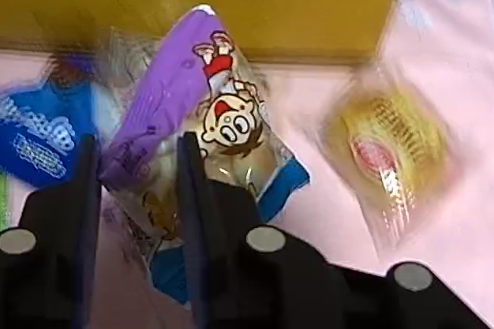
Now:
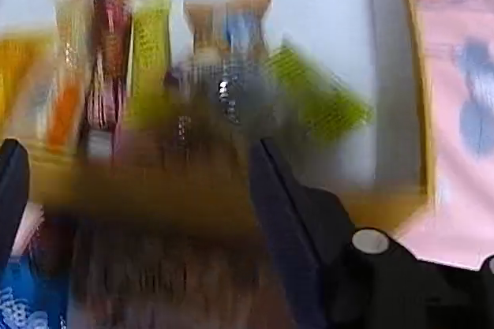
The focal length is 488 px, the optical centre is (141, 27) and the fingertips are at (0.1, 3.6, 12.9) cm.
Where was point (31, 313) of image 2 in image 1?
[53, 120]
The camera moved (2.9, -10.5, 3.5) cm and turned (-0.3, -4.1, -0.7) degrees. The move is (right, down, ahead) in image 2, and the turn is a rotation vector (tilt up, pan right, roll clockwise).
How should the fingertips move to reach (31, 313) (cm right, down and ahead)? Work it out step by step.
In image 1: (53, 120)
Lens distortion: too large to triangulate
Depth by eye ≈ 22.2 cm
Right of the camera ≈ -5.8 cm
Down from the camera ≈ 15.2 cm
From the fingertips = (right, down, depth) - fingertips = (-5.8, 15.2, 22.2) - (0.1, 3.6, 12.9) = (-5.9, 11.6, 9.3) cm
Between the fingers? no
